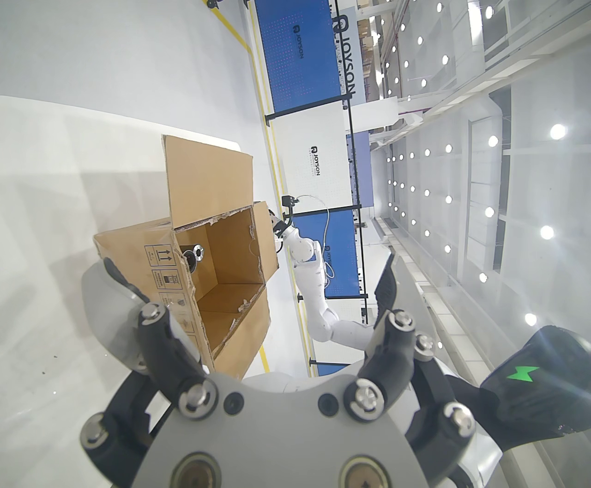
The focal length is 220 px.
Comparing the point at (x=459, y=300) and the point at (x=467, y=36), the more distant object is the point at (x=459, y=300).
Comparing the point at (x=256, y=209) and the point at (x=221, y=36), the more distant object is the point at (x=221, y=36).
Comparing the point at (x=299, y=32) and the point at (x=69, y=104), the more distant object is the point at (x=299, y=32).
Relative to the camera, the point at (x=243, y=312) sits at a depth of 0.50 m.
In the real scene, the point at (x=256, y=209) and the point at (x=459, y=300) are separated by 6.16 m, point to point.
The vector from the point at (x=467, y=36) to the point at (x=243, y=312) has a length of 6.12 m.
